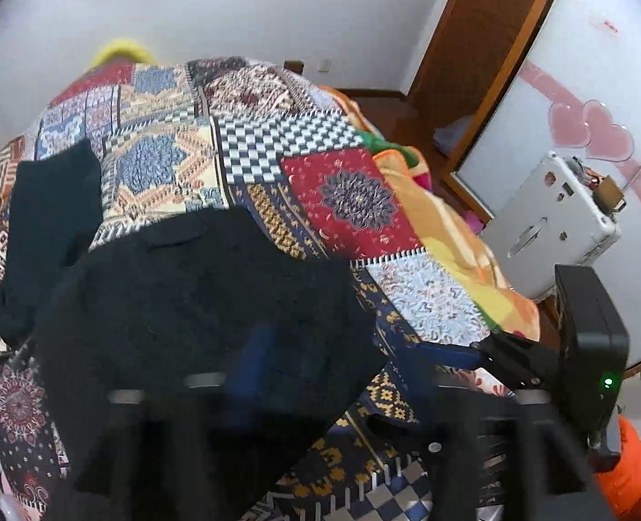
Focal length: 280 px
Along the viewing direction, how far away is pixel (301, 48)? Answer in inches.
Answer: Roughly 53 in
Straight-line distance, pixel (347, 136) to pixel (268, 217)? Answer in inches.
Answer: Roughly 10 in
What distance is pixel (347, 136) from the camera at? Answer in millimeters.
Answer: Roughly 464 mm
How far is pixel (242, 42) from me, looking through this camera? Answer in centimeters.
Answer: Roughly 113 cm
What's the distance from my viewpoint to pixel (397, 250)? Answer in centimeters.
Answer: Roughly 37 cm
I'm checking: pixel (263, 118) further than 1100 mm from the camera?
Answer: No
